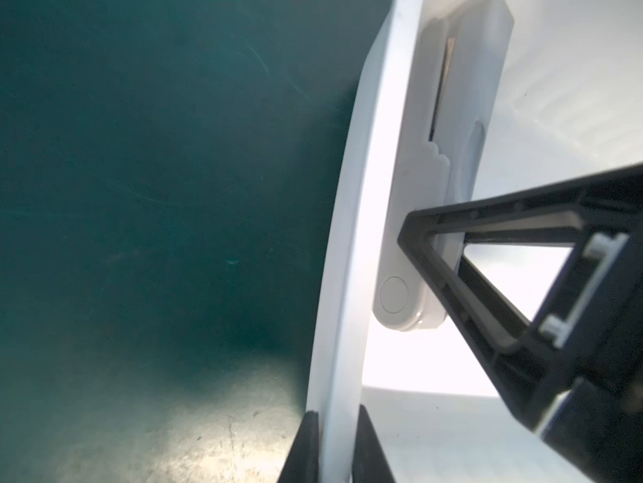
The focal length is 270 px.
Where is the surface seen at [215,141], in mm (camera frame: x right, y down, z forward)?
(-49, -43, 129)

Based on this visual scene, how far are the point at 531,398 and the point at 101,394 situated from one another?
153 millimetres

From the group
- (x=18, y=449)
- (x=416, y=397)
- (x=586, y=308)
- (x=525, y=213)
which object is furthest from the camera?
(x=416, y=397)

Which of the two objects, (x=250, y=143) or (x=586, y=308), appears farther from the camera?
(x=250, y=143)

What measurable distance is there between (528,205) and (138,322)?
157 mm

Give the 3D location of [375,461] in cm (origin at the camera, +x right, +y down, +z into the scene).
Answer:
(1.4, 5.1, 6.5)

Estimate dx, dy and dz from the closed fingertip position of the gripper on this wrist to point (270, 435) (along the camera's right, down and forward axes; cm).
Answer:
(-3.0, 3.8, 4.0)

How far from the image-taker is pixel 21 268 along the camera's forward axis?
0.109m

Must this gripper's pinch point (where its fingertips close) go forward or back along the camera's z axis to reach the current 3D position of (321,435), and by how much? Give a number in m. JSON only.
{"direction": "back", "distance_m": 0.024}

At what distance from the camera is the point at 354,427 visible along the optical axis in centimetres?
6.8

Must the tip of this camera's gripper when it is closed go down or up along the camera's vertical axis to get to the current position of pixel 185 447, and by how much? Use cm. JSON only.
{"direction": "down", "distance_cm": 3.5}

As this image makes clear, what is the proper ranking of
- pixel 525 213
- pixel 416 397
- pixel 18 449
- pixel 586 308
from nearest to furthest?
pixel 586 308 → pixel 525 213 → pixel 18 449 → pixel 416 397

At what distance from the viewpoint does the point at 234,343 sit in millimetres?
130

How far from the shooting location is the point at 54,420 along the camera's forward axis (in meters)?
0.111

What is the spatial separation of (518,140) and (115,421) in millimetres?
249

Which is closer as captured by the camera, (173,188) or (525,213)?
(525,213)

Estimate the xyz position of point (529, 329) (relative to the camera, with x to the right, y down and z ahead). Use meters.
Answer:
(0.057, 0.022, 0.070)

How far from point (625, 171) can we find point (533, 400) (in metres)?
0.059

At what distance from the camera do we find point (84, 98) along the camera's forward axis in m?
0.115

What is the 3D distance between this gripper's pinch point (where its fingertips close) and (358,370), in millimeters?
39

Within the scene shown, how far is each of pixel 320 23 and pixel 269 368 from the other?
168 millimetres

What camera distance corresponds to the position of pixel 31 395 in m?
0.109

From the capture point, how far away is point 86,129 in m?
0.115

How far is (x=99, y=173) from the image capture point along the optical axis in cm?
11.6

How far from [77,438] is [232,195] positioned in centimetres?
11.2

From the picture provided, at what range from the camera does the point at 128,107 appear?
120 mm

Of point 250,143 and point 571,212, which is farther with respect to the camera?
point 250,143
